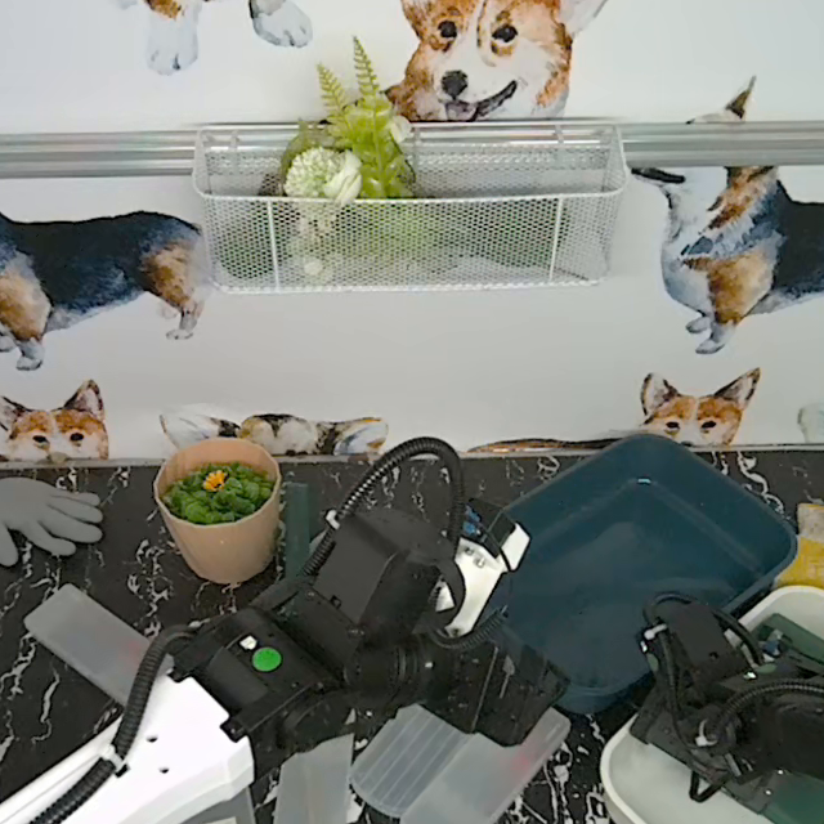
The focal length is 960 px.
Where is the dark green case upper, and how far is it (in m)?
(303, 482), 1.221 m
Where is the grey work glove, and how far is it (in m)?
(7, 510), 1.186 m
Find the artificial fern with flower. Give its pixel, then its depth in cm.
(344, 177), 83.2 cm
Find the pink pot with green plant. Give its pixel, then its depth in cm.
(220, 498), 103.3 cm
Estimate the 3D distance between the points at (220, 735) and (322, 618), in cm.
9.9
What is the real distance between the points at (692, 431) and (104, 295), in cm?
75.6
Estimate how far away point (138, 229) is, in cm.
103.7
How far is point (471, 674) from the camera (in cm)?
63.5
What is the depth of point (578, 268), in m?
0.950
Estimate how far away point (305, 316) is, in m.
1.139
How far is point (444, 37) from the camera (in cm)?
89.7
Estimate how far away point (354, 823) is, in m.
0.929
